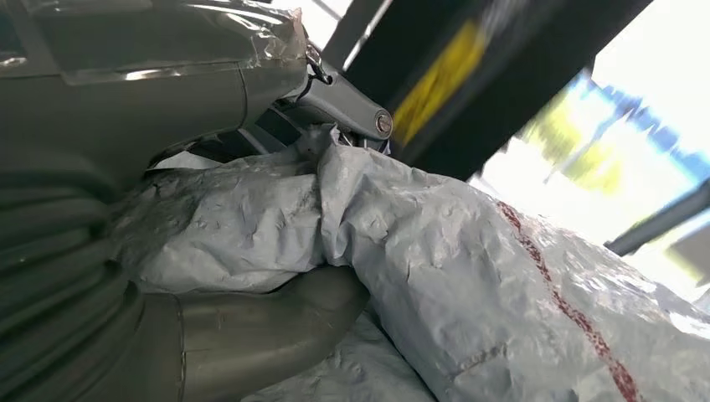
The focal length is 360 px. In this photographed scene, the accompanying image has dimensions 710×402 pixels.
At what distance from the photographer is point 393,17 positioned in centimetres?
26.8

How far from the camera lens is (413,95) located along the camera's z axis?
0.288 m
